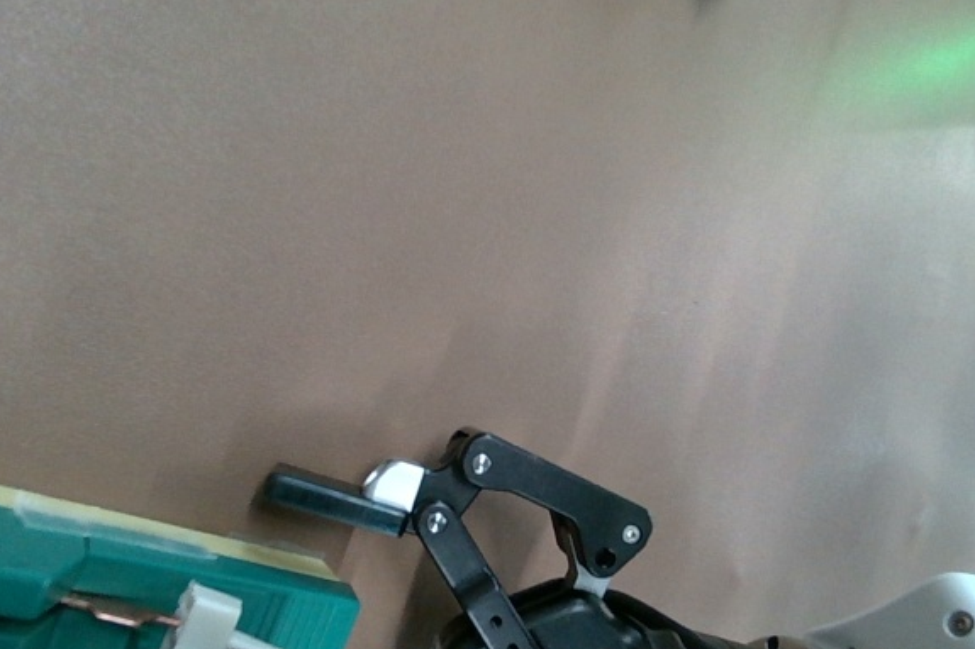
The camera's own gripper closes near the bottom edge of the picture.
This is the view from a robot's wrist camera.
Question: How much lateral travel brings the tool tip in line with the switch at [200, 634]? Give it in metres.
Answer: Left: 0.049 metres

